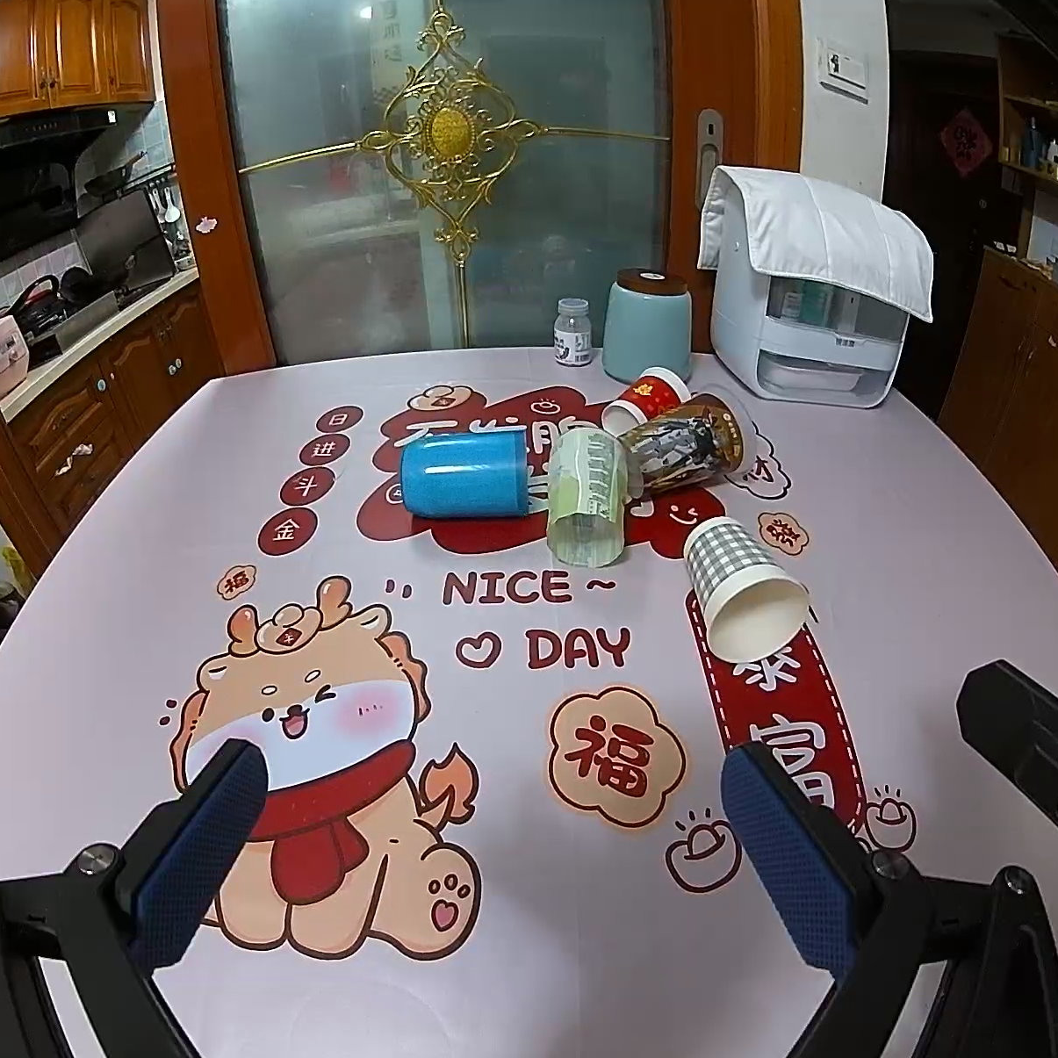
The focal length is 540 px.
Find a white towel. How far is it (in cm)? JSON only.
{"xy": [805, 229], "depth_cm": 41.8}
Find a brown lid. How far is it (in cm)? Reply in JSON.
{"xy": [639, 280], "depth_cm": 54.3}
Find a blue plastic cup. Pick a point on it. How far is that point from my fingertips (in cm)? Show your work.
Where the fingertips would meet: pixel (486, 733), depth ≈ 13.1 cm
Blue plastic cup: pixel (454, 474), depth ≈ 42.4 cm
Ahead = object depth - fingertip depth = 42.4 - 13.1 = 29.3 cm
Right of the fingertips ≈ -2.6 cm
Down from the fingertips ≈ -12.9 cm
Total distance = √(ahead² + right² + down²) = √(29.3² + (-2.6)² + (-12.9)²) = 32.1 cm
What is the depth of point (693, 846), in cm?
25.7
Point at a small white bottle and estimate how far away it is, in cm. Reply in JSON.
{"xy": [571, 327], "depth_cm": 63.0}
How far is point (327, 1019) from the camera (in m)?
0.200
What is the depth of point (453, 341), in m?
0.774
